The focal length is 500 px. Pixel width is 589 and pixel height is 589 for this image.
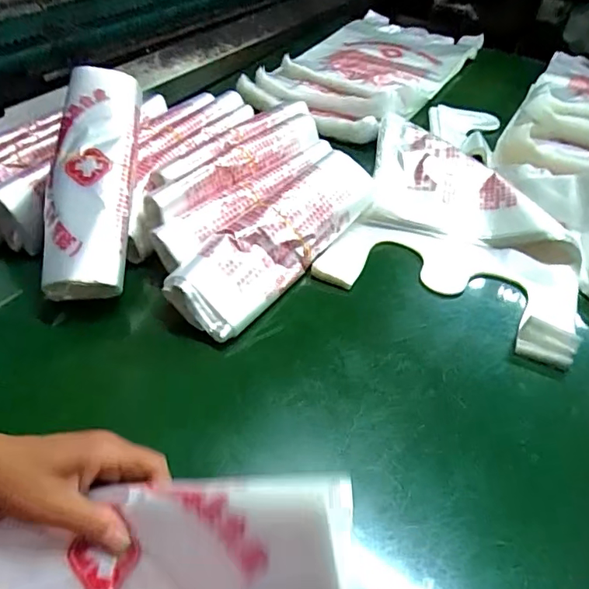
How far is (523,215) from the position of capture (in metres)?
0.65

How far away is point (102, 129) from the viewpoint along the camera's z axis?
605 mm

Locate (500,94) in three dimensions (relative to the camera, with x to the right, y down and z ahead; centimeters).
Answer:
(46.7, -45.5, 114.6)

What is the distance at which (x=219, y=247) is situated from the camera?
0.55 metres

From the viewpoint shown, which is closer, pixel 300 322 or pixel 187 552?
pixel 187 552

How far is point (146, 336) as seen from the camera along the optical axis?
56.5cm

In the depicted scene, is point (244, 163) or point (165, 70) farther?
point (165, 70)

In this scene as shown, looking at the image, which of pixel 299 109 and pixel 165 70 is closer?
pixel 299 109

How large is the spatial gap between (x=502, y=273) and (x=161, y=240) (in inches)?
16.13

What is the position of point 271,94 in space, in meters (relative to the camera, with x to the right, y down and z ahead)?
(-0.042, -0.371, 0.934)

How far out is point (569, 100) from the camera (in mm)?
843

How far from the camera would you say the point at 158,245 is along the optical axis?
0.58m

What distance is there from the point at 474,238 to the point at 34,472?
0.55 meters

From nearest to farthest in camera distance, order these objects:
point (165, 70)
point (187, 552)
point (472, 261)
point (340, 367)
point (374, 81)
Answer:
point (187, 552) → point (340, 367) → point (472, 261) → point (165, 70) → point (374, 81)

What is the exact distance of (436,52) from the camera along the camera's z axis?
109.7cm

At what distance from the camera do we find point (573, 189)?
655 millimetres

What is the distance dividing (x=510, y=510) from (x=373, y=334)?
208 mm

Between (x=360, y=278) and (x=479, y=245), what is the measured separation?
0.548 feet

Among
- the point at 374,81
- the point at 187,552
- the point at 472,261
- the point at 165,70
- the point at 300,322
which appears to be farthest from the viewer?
the point at 374,81

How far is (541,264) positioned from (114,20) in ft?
2.39

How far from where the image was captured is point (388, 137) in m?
0.77

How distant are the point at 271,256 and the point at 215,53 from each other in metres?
0.56

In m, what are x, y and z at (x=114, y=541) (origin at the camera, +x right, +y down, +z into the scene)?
(-0.112, 0.154, 0.314)
